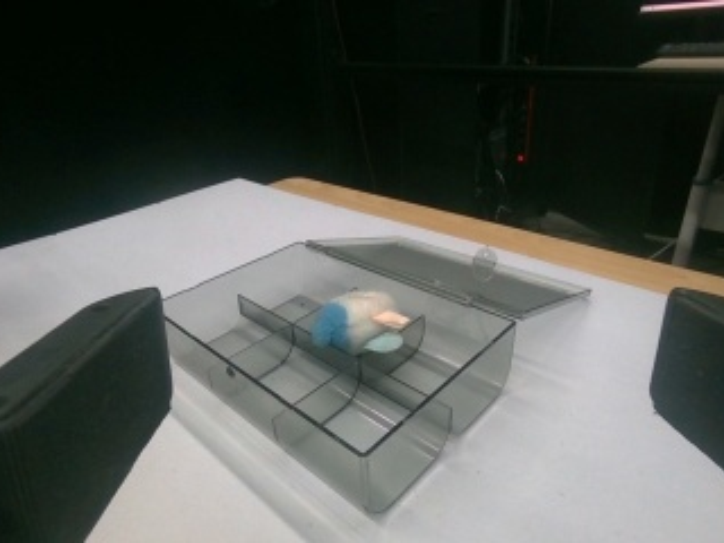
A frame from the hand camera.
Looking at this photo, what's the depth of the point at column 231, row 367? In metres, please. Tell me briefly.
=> Around 0.24 m.
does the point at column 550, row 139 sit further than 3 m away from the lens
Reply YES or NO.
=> NO
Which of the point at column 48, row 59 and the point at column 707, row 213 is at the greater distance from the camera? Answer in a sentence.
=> It's the point at column 707, row 213.
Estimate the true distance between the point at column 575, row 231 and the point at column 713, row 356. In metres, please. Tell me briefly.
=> Somewhere around 2.12 m.
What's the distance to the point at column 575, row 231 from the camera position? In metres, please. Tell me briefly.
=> 2.03 m, roughly.
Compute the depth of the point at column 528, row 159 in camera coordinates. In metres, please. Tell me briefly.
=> Depth: 2.15 m.
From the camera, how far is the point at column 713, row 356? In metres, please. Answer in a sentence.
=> That's 0.08 m.
